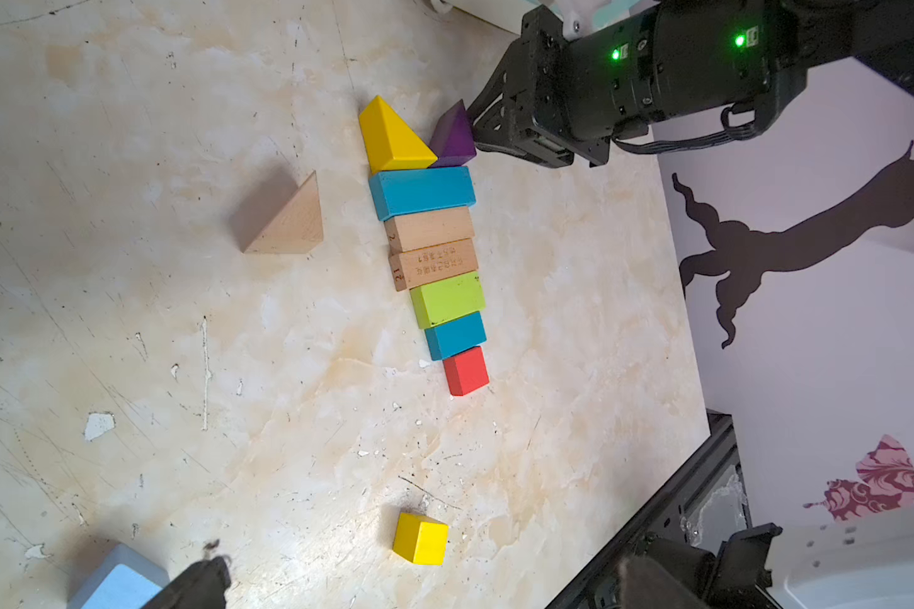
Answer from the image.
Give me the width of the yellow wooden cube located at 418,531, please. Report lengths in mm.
34 mm.
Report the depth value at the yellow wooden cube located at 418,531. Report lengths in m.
0.280 m.
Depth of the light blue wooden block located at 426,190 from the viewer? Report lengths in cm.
31.7 cm.
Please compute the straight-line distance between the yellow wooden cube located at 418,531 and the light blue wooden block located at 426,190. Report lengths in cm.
22.7 cm.
